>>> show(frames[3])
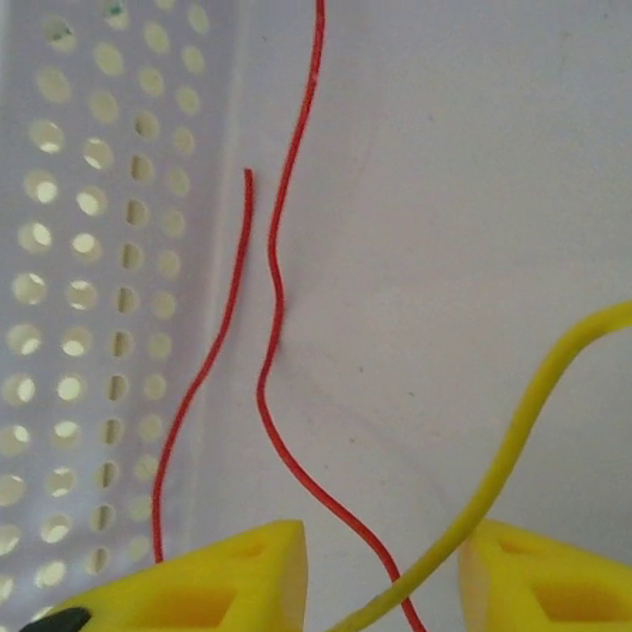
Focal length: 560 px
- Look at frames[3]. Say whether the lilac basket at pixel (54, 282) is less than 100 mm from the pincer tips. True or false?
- False
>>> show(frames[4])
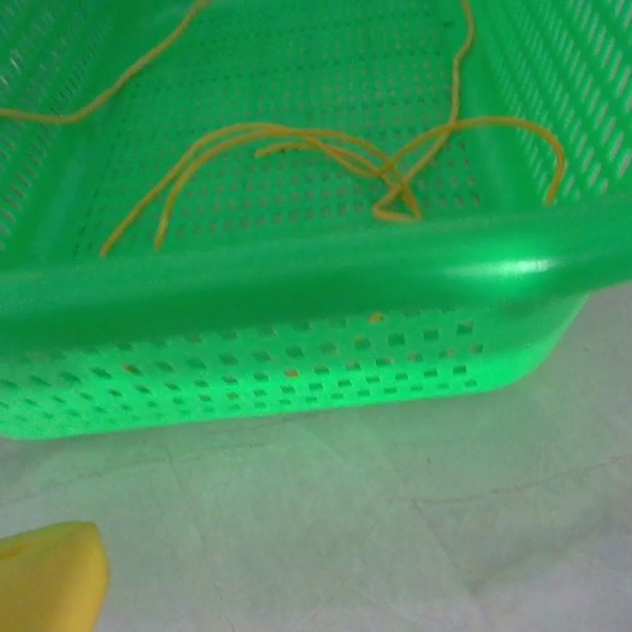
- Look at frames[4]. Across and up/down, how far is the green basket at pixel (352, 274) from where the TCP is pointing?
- Translate 4 mm to the left and 47 mm up.
